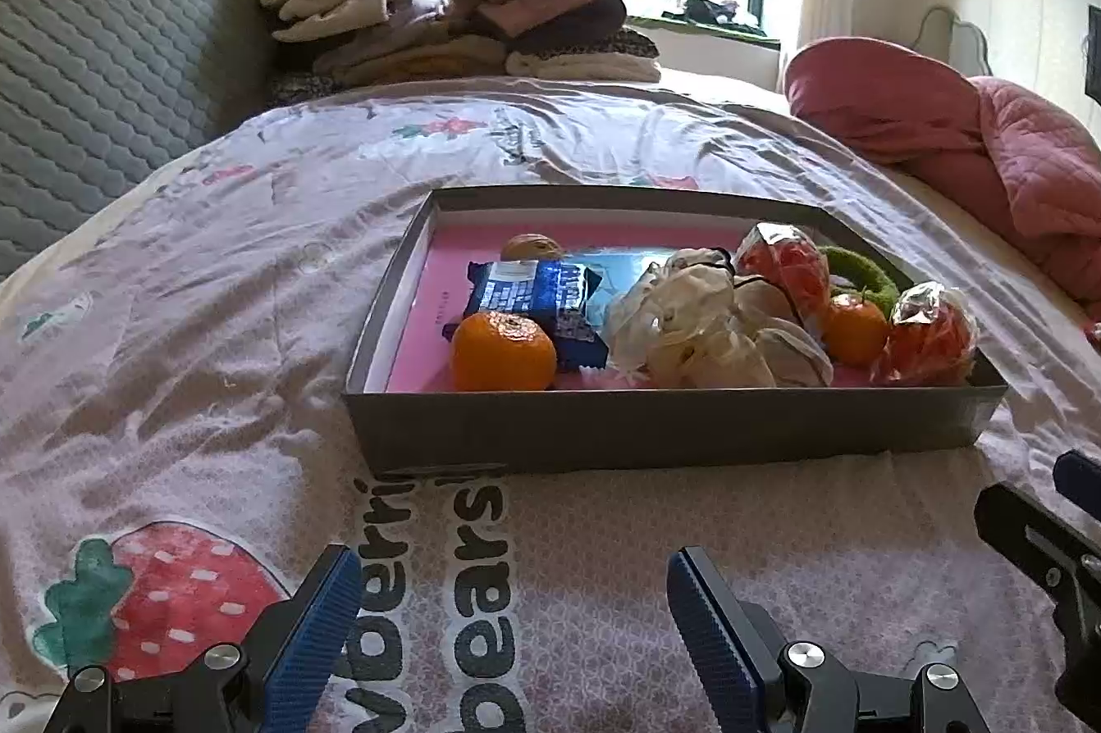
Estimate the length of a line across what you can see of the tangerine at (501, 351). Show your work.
Actual size ≈ 3.8 cm
Edges: (452, 351), (555, 351)
Apparent size = 555 − 452 = 103 px
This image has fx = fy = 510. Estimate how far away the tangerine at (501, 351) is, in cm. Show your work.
Distance = focal length × actual size / apparent size = 510 × 3.8 / 103 = 18.8 cm
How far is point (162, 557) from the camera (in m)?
0.14
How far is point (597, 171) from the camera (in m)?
0.43
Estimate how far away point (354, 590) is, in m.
0.11
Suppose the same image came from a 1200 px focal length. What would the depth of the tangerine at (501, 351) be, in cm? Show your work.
Distance = focal length × actual size / apparent size = 1200 × 3.8 / 103 = 44.3 cm
